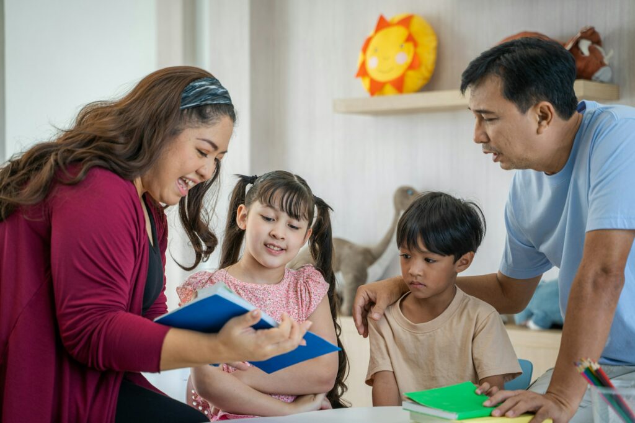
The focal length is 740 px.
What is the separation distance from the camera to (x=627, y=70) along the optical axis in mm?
2686

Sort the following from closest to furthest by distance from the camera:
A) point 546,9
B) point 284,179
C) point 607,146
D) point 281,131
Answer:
point 607,146 < point 284,179 < point 546,9 < point 281,131

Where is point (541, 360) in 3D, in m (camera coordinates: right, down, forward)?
(0.80, 0.53, 2.63)

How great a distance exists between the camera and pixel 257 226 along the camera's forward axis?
1.81 metres

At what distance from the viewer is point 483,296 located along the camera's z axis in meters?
2.04

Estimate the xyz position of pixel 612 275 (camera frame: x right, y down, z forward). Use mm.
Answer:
(544, 118, 1359)

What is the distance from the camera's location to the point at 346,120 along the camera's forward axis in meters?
3.37

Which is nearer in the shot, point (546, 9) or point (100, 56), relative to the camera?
point (546, 9)

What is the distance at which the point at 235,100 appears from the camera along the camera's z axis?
3.47 meters

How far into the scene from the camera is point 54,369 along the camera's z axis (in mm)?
1252

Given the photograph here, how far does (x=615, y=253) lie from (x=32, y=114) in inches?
136

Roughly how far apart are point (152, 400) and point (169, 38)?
2457 mm

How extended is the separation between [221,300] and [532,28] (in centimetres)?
222

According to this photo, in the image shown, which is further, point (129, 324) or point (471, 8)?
point (471, 8)

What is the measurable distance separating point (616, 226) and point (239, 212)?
0.93 meters

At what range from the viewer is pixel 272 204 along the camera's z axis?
1812mm

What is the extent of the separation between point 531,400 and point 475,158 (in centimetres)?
188

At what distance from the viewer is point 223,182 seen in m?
3.46

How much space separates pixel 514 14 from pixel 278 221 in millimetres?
1624

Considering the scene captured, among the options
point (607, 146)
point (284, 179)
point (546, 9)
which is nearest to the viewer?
point (607, 146)

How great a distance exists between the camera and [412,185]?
3.18 meters

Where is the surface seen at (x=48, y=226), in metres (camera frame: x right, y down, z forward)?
(-0.46, 0.02, 1.26)

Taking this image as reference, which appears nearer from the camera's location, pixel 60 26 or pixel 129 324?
pixel 129 324
